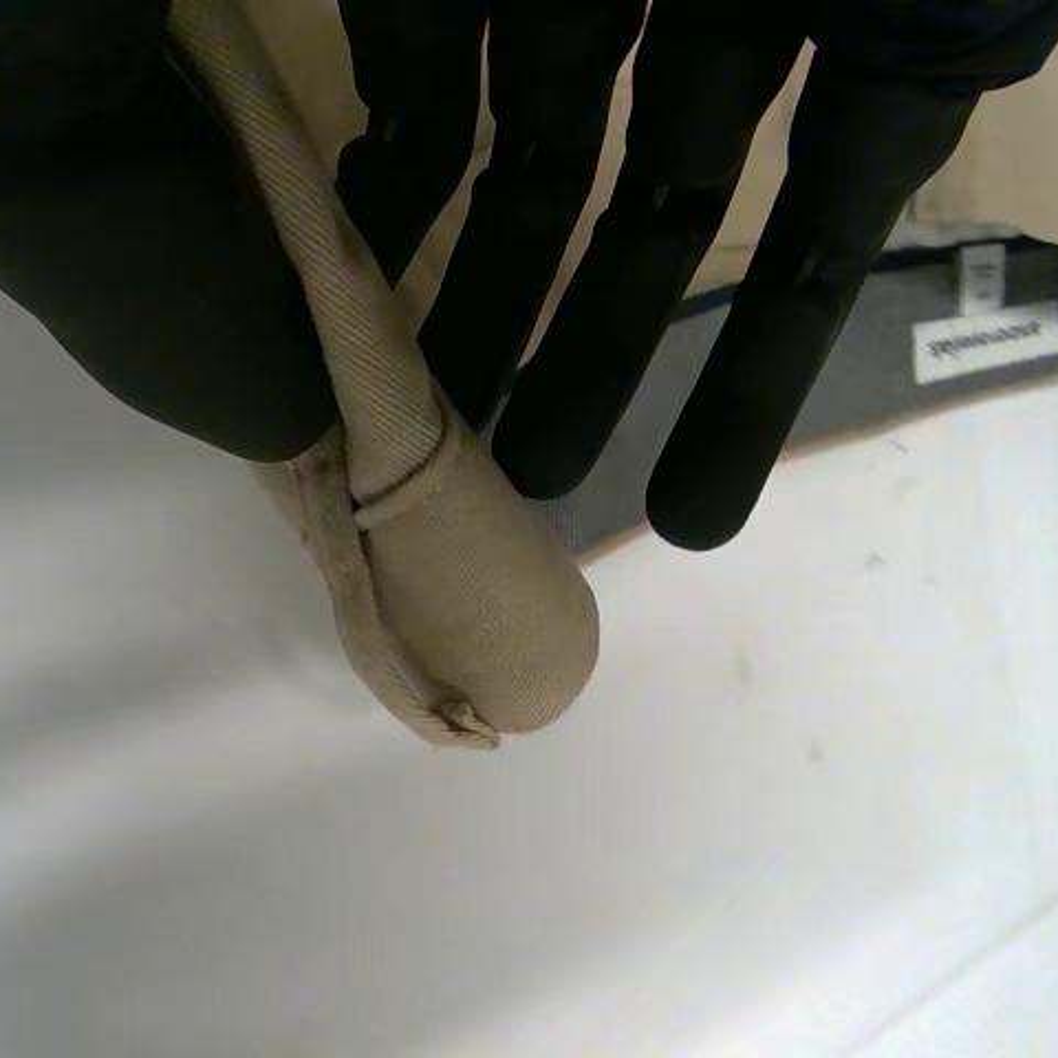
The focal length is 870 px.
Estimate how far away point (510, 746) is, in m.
0.20
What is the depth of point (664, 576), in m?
0.21
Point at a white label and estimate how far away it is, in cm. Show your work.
Pixel: (986, 340)
Edge pixels: (983, 313), (993, 368)
Size in the image = sqrt((993 - 983)**2 + (368 - 313)**2) = 56 px
True size ~ 1.7 cm
Distance = focal length * true size / size in the image = 870 * 1.7 / 56 = 26.4 cm
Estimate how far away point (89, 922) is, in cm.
16.0
